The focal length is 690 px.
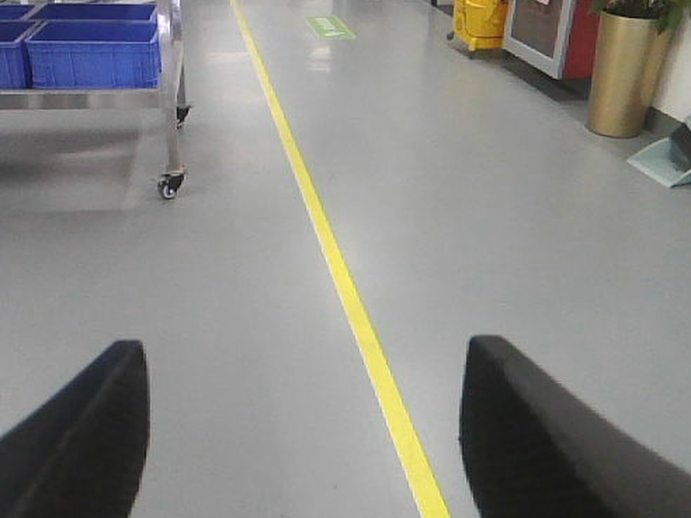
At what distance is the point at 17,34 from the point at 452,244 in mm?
1667

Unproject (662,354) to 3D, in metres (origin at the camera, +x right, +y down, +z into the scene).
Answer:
(0.790, 0.236, 1.814)

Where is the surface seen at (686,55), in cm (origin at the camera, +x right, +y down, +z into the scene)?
(141.1, -84.9, 292.5)

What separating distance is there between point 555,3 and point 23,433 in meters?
3.773

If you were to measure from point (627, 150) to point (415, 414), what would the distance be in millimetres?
1974

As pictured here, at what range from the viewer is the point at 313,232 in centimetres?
224.1

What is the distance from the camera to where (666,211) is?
8.320 feet

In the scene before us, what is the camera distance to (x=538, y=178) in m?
2.709

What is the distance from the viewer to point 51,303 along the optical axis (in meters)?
1.831

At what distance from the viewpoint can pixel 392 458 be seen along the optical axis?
1449 mm

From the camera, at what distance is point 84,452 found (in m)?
0.096

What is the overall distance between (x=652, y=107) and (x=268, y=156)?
173.7 cm

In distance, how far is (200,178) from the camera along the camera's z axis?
2.536 metres

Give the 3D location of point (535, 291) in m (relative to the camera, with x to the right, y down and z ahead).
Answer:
(0.540, 0.090, 2.022)

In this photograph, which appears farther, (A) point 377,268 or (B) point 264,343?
(A) point 377,268

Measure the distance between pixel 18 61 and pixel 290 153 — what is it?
1.069 m

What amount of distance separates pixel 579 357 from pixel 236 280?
927 mm

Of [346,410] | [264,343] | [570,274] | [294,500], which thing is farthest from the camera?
[570,274]

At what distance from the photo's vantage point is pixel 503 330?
1.815 m

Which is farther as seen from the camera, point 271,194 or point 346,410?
point 271,194

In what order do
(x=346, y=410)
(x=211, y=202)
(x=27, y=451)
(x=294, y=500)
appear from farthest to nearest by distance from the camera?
1. (x=211, y=202)
2. (x=346, y=410)
3. (x=294, y=500)
4. (x=27, y=451)

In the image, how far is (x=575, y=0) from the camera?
331.9 centimetres

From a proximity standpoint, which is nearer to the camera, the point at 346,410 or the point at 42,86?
the point at 346,410
